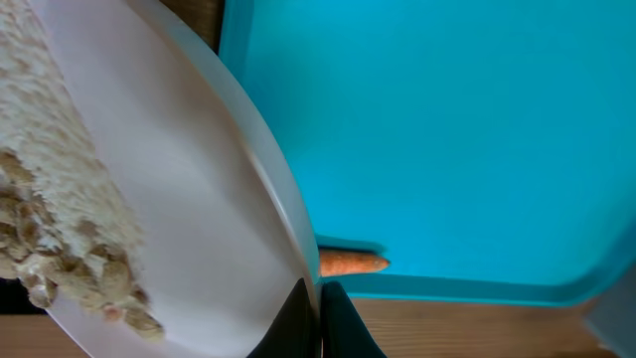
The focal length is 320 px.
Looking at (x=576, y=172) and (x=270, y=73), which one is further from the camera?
(x=576, y=172)

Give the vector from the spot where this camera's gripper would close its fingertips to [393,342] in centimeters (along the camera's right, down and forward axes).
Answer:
(8.2, 14.3, 25.4)

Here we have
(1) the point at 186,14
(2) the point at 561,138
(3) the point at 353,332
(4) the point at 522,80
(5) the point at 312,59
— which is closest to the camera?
(3) the point at 353,332

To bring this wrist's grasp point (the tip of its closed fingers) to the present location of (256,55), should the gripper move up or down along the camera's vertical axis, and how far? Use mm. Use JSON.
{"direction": "up", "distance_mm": 104}

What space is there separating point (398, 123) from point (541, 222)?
0.603ft

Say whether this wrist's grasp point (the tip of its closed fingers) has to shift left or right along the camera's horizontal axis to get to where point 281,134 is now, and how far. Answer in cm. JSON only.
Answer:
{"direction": "left", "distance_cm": 2.3}

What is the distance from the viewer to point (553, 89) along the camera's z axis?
227 mm

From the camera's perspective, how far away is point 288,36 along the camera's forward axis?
0.179 metres

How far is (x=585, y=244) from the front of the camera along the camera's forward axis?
0.321 meters

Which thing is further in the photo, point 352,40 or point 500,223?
point 500,223

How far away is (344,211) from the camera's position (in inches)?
9.70

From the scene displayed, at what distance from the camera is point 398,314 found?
32.7 cm

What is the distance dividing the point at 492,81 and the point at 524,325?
31.9cm

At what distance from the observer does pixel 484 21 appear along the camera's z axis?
195 mm

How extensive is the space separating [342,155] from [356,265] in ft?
0.300

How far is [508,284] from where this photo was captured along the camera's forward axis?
12.94 inches

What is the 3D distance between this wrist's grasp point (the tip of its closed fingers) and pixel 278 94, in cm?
13.3

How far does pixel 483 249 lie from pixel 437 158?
118 millimetres

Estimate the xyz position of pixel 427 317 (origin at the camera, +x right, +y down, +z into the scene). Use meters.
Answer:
(0.115, 0.145, 0.339)

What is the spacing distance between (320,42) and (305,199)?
0.106 m

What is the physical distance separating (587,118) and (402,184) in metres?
0.152

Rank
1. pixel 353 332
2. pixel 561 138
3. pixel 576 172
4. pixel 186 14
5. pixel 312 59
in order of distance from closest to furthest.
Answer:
pixel 353 332 < pixel 186 14 < pixel 312 59 < pixel 561 138 < pixel 576 172

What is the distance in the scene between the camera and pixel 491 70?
0.692 ft

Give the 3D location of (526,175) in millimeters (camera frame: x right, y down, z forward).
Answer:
(170, -4, 262)

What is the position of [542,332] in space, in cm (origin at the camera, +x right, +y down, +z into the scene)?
(27.7, 19.0, 39.7)

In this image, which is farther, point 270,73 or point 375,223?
point 375,223

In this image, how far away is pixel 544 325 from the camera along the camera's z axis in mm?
390
